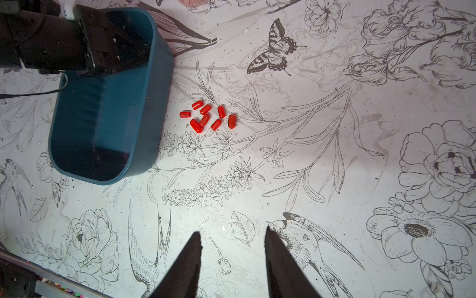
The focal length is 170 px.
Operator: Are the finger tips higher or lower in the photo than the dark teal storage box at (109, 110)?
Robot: lower
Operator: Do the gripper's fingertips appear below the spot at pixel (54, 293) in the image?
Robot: no
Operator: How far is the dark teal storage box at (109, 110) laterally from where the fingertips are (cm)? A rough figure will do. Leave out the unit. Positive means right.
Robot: -24
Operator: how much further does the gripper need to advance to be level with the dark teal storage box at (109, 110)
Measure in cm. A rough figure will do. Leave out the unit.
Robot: 25
